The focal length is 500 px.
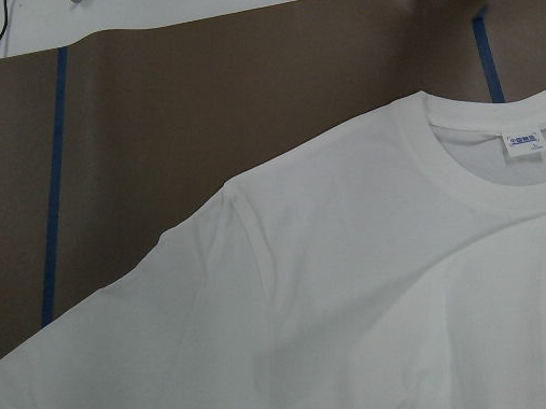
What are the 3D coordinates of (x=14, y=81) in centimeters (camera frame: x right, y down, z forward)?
(-26.1, -12.5, 50.5)

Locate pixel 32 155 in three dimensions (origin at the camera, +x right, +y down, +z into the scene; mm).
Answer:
(-226, -46, 474)

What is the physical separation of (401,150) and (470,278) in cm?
11.6

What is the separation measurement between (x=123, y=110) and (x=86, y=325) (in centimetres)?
19.7

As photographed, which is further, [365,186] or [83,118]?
[83,118]

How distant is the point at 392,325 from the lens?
371mm

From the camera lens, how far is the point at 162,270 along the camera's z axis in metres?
0.415

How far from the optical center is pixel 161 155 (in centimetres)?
45.1

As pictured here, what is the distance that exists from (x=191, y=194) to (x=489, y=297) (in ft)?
0.828

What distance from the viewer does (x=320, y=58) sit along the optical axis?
0.453 metres

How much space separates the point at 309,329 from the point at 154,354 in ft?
0.402

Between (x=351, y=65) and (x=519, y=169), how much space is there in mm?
169

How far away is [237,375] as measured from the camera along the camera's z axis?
0.379m

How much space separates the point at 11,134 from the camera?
1.594ft

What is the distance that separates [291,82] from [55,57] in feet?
0.807

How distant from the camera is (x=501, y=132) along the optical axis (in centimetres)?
40.0

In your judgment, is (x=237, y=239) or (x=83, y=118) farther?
(x=83, y=118)

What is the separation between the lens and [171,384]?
38.6 centimetres

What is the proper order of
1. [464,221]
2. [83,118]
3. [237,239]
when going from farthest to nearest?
[83,118] > [237,239] > [464,221]

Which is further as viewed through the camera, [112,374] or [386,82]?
[386,82]

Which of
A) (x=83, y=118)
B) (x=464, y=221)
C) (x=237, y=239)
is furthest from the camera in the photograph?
(x=83, y=118)

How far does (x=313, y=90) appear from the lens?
44.4 cm

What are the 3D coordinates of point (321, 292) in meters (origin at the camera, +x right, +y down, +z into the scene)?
(0.038, 0.068, 0.387)
